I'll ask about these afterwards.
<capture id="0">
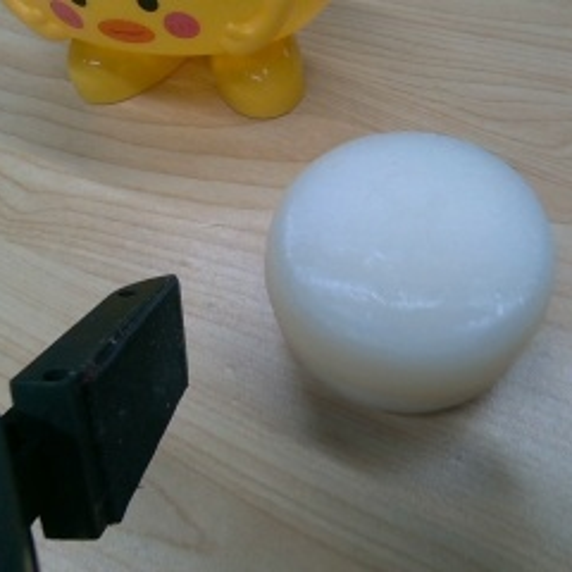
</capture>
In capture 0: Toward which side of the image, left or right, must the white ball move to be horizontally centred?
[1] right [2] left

2

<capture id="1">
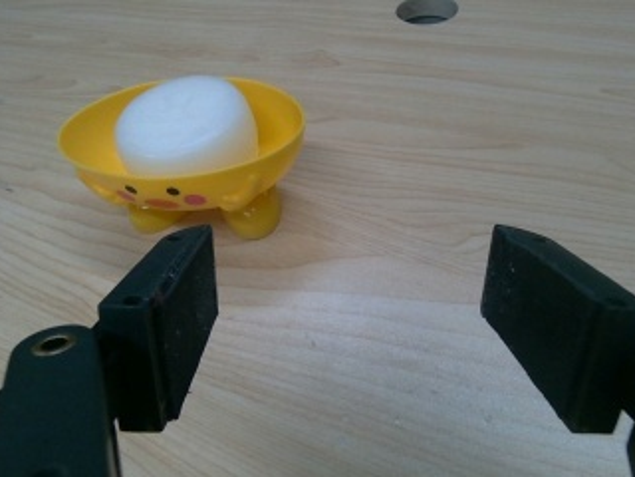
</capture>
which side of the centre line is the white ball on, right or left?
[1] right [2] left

2

